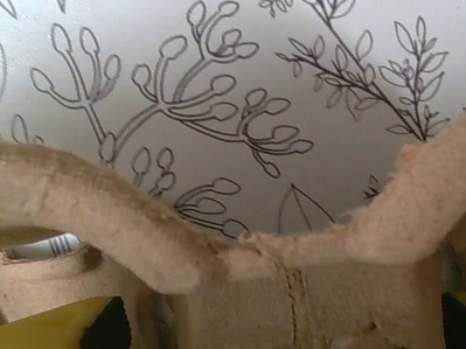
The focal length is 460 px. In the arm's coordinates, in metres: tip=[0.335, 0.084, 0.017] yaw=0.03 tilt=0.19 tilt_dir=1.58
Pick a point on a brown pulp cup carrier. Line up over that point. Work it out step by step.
Brown pulp cup carrier: pixel (315, 326)
Where the gripper would land: (284, 315)
Gap right in the picture ≈ 0.004 m
Gap up in the picture ≈ 0.012 m, ignoring height (the point only appears below the landing spot because of the viewpoint)
Picture right, in the arm's axes = (cos(yaw), sin(yaw)) = (cos(0.03), sin(0.03)) = (1.000, 0.030)
Picture up, in the arm's axes = (-sin(yaw), cos(yaw)) = (-0.030, 1.000)
Move = gap right × picture right + gap up × picture up = 0.004 × (1.000, 0.030) + 0.012 × (-0.030, 1.000) = (0.004, 0.012) m
New position = tip + move = (0.335, 0.084) + (0.004, 0.012) = (0.339, 0.096) m
Length of the move = √(0.004² + 0.012²) = 0.013 m
Lined up before moving (within 0.02 m)? 0.013 < 0.02, so yes
